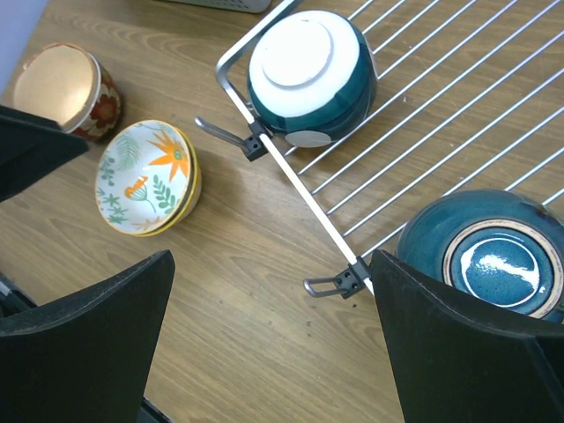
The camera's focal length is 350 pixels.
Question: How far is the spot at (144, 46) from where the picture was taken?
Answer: 18.8 inches.

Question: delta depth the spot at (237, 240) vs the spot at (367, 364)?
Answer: 2.6 inches.

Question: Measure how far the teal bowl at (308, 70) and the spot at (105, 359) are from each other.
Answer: 9.1 inches.

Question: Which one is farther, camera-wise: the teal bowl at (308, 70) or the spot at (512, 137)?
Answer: The spot at (512, 137).

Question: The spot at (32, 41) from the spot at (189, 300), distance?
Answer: 20.9 inches.

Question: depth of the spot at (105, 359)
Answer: 3.7 inches.

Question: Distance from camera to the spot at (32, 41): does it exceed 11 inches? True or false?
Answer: True.

